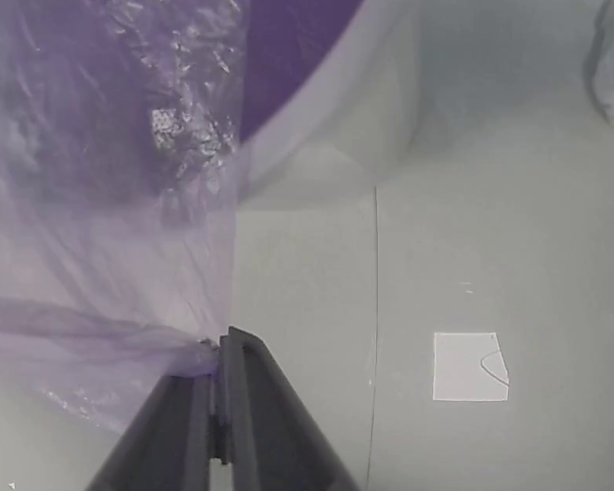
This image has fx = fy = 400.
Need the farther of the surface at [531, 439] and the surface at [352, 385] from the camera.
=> surface at [352, 385]
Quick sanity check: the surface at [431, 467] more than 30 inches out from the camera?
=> no
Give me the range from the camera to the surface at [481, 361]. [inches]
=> 11.6
